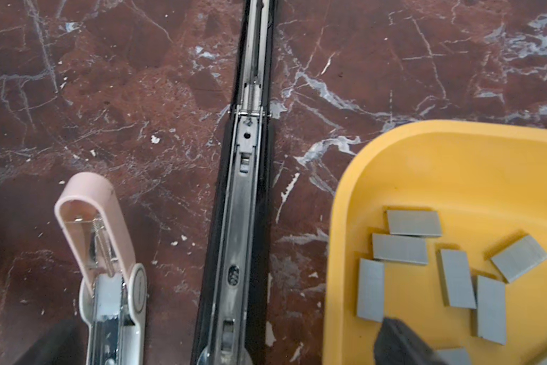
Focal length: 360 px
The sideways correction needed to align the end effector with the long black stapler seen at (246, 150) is 0.6 in right.
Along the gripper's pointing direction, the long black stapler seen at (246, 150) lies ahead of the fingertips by 4.5 in.
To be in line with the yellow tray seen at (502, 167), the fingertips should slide 5.2 in right.
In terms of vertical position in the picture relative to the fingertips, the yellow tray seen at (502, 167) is further up.
